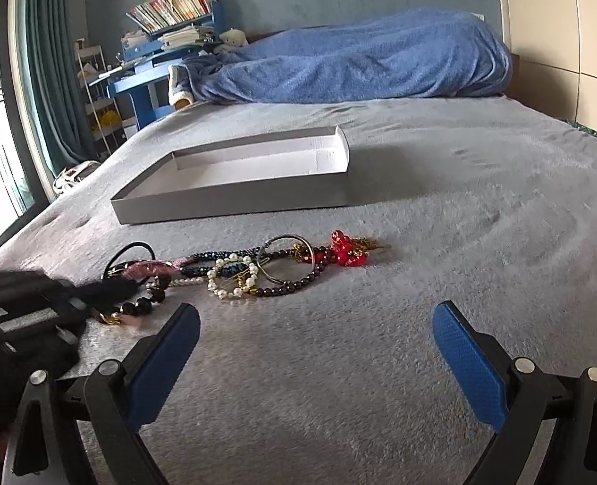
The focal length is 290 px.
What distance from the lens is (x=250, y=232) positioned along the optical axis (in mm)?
274

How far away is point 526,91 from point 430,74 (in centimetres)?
106.3

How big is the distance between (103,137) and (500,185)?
2.447m

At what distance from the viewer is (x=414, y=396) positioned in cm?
12.2

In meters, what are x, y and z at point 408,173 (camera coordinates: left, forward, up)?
(-0.137, 0.335, 0.084)

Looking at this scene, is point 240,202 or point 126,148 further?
point 126,148

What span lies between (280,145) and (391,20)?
3.583ft

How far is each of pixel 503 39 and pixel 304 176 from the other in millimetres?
2084

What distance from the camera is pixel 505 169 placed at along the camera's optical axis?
1.031ft

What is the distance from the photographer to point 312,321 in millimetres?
175

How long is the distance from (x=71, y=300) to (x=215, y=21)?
6.241 ft

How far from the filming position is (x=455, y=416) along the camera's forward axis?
0.350ft

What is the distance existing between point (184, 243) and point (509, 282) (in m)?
0.285

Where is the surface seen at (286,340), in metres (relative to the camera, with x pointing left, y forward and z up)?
(0.007, 0.165, -0.058)

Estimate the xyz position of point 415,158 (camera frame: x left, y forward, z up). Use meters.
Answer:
(-0.165, 0.376, 0.118)

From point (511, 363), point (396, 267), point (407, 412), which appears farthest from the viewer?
point (396, 267)

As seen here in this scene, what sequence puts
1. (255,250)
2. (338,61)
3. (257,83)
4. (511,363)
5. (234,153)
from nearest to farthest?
(511,363) → (255,250) → (234,153) → (338,61) → (257,83)

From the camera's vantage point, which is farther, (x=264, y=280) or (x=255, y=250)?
(x=255, y=250)

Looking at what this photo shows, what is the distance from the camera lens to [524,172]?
300 mm

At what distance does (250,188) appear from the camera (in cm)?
28.2

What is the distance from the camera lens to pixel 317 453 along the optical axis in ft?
0.354

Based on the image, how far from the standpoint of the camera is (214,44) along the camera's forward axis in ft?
4.660
